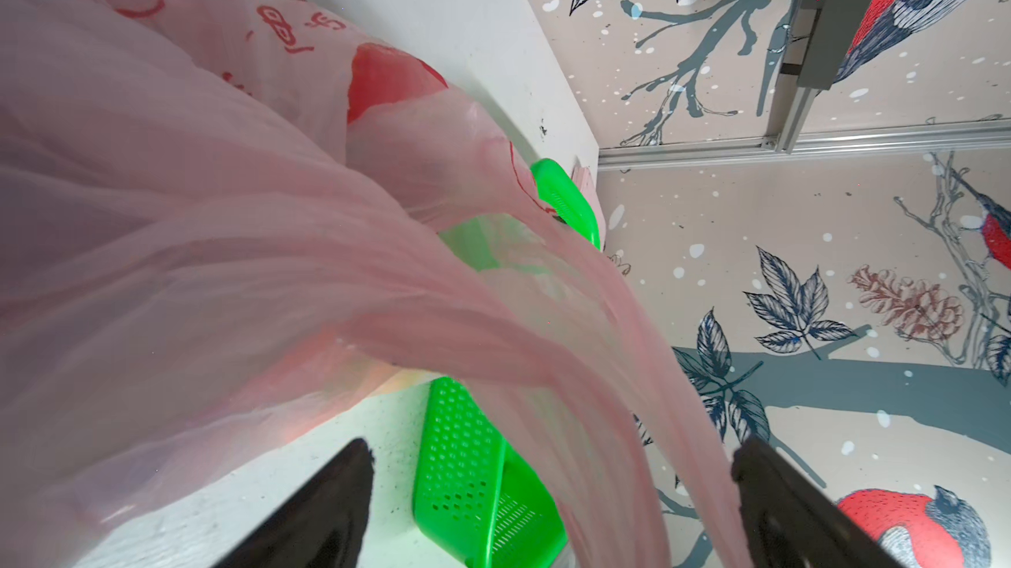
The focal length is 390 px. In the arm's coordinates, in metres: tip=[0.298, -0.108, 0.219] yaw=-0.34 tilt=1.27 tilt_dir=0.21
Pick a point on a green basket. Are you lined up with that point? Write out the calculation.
Green basket: at (483, 505)
Spot straight below the gripper: (86, 373)
Error right in the image ≈ 0.186 m
Error up in the image ≈ -0.135 m
Image right, in the arm's axes = (cos(yaw), sin(yaw)) = (cos(-0.34), sin(-0.34)) = (0.943, -0.333)
Image up, in the arm's axes = (-sin(yaw), cos(yaw)) = (0.333, 0.943)
Move = error right * image right + error up * image up = 0.186 * (0.943, -0.333) + (-0.135) * (0.333, 0.943) = (0.130, -0.189) m
Goal = tip + move = (0.298, -0.108) + (0.130, -0.189) = (0.428, -0.297) m
Distance to move = sqrt(0.130^2 + (-0.189)^2) = 0.229 m
Lined up (within 0.02 m)? 0.229 >= 0.02, so no
